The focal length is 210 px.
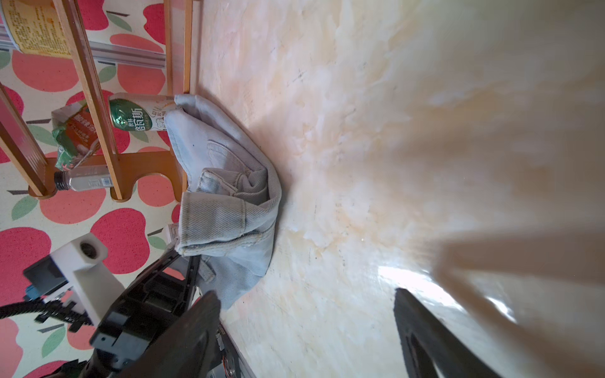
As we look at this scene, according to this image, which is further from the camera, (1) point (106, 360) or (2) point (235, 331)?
(2) point (235, 331)

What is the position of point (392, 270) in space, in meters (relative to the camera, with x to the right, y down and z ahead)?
(0.050, 0.045, 0.118)

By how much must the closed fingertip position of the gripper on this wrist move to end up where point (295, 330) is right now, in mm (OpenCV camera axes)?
(-8, 89, 120)

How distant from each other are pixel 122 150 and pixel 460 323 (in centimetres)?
87.3

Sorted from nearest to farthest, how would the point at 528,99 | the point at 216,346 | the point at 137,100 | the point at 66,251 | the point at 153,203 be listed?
the point at 528,99, the point at 66,251, the point at 137,100, the point at 216,346, the point at 153,203

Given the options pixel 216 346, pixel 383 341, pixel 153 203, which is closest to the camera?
pixel 383 341

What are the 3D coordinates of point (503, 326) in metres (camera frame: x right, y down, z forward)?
(0.078, 0.052, 0.082)

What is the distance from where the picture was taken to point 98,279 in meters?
0.20

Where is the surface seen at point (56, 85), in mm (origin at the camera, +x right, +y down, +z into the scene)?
(-687, -255, 589)

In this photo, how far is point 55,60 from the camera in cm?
59.0

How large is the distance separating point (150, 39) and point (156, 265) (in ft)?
2.31

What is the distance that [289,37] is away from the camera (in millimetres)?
161

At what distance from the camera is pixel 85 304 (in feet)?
0.59

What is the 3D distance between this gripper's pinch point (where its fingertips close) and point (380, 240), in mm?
55

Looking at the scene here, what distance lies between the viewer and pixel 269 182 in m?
0.20

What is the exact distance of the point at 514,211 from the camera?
0.248 feet

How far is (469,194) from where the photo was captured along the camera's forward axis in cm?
8.5

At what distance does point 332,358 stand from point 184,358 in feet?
0.46

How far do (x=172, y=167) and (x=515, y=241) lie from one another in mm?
749

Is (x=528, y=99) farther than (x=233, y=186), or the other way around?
(x=233, y=186)

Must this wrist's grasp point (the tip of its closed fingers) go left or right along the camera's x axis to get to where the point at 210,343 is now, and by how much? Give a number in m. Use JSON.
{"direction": "left", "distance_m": 0.039}

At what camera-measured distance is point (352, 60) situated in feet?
0.39

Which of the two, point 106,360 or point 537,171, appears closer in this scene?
point 537,171

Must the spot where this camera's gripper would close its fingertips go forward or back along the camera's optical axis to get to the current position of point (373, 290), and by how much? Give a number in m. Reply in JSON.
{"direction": "forward", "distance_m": 0.034}

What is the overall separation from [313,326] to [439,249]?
0.14m

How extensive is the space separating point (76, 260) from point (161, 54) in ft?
2.37

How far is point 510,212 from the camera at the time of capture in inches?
3.00
